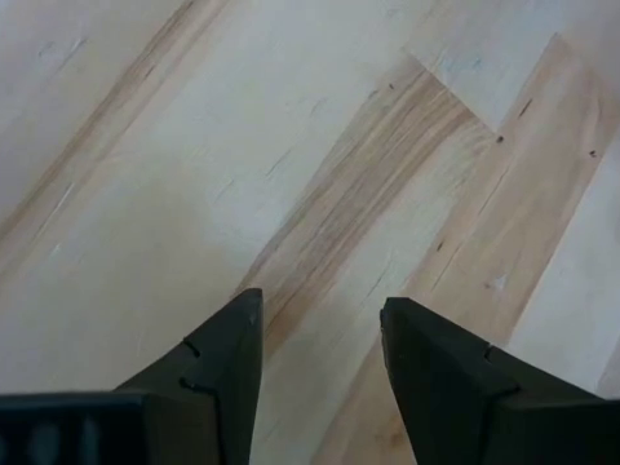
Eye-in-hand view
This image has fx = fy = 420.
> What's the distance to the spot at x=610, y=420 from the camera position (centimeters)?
4.3 cm
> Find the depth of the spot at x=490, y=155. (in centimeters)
14.3 cm
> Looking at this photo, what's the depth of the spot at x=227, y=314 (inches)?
3.4 in
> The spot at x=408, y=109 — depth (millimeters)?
133 mm
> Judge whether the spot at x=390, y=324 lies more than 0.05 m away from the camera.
Yes
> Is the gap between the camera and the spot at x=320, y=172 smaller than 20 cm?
Yes
